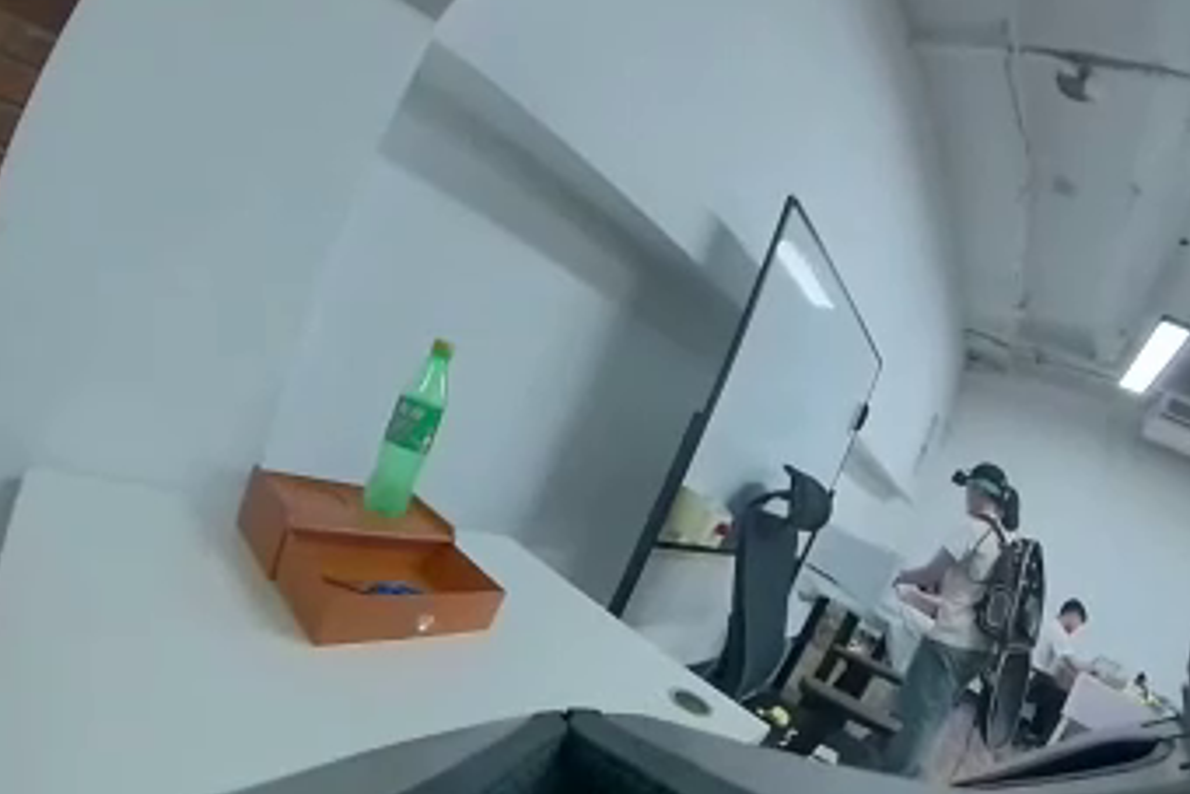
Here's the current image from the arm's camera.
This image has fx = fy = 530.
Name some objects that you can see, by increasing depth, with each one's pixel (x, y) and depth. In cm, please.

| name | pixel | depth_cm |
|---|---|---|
| brown box | [316, 540] | 54.9 |
| green plastic bottle | [414, 421] | 64.2 |
| black office chair | [771, 529] | 138.4 |
| whiteboard | [803, 369] | 141.5 |

